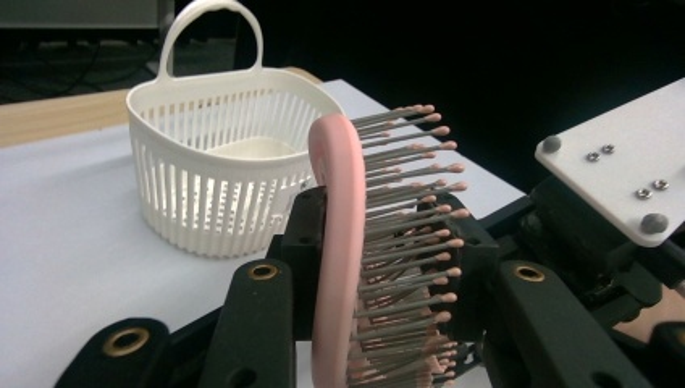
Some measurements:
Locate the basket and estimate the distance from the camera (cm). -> 225,170, 20.7 cm
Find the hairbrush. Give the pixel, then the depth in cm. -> 340,243, 7.0 cm
